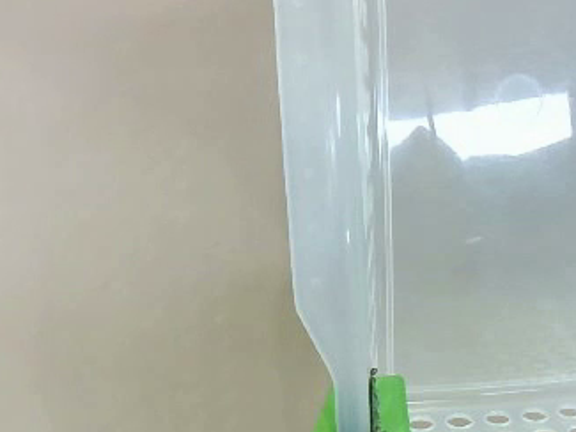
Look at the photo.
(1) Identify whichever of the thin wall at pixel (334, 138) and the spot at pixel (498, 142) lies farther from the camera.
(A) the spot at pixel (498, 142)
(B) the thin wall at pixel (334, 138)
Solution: A
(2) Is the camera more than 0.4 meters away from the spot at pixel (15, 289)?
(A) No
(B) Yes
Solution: A
